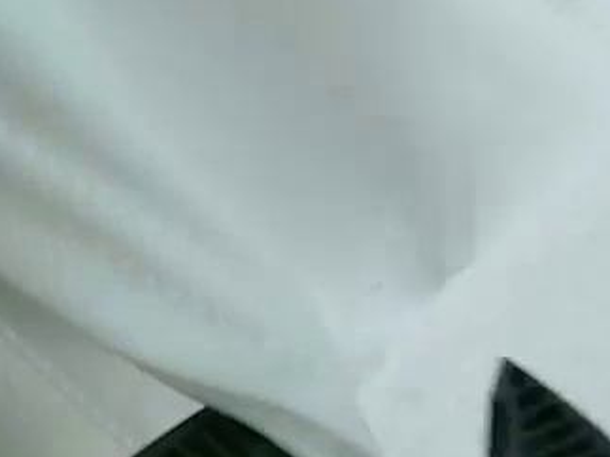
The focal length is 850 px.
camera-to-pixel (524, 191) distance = 147 millimeters.
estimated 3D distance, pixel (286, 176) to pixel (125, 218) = 27 millimeters.
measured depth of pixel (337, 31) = 141 millimeters.
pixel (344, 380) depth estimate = 149 millimeters.
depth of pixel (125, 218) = 138 millimeters.
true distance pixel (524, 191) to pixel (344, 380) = 46 millimeters.
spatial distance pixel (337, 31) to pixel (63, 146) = 47 millimeters.
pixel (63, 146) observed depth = 137 millimeters.
